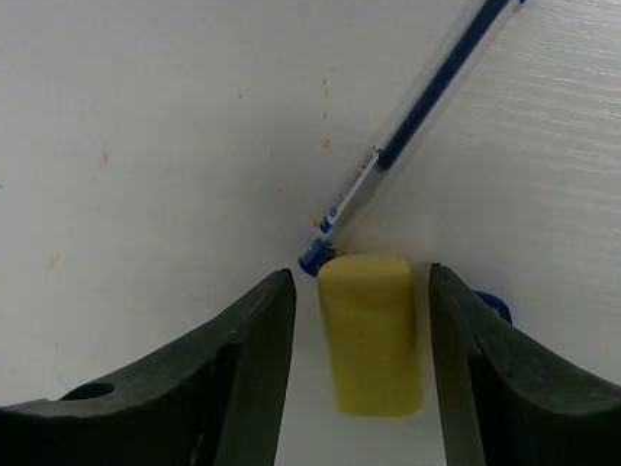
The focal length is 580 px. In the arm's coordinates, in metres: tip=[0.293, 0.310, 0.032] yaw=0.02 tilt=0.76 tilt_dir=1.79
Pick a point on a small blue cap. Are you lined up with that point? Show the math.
Small blue cap: pixel (318, 253)
Where the gripper would land if lowered straight down: (361, 281)
Offset right in the picture ≈ -0.012 m
Offset up in the picture ≈ 0.007 m
Picture right, in the arm's axes = (cos(yaw), sin(yaw)) = (cos(0.02), sin(0.02)) = (1.000, 0.020)
Picture up, in the arm's axes = (-sin(yaw), cos(yaw)) = (-0.020, 1.000)
Move = offset right * picture right + offset up * picture up = -0.012 * (1.000, 0.020) + 0.007 * (-0.020, 1.000) = (-0.012, 0.007) m
New position = tip + move = (0.293, 0.310) + (-0.012, 0.007) = (0.281, 0.317) m
Length of the move = sqrt((-0.012)^2 + 0.007^2) = 0.014 m
Lined up (within 0.02 m)? 0.014 < 0.02, so yes
